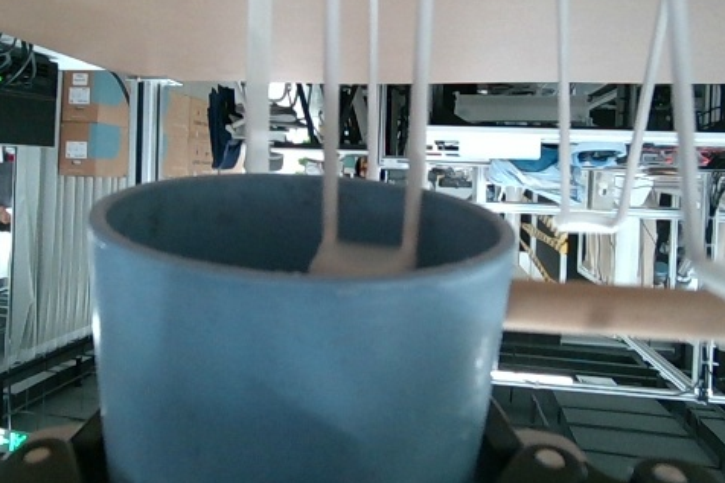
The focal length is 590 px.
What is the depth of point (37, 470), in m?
0.103
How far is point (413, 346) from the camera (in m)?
0.094
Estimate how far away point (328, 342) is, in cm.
9.0
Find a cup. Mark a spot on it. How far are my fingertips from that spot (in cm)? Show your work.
Where the fingertips would meet: at (305, 405), depth ≈ 16.4 cm
Cup: at (282, 403), depth ≈ 9.2 cm
Ahead = object depth - fingertip depth = 9.2 - 16.4 = -7.2 cm
Right of the fingertips ≈ 0.1 cm
Down from the fingertips ≈ -2.8 cm
Distance = √(ahead² + right² + down²) = √((-7.2)² + 0.1² + (-2.8)²) = 7.7 cm
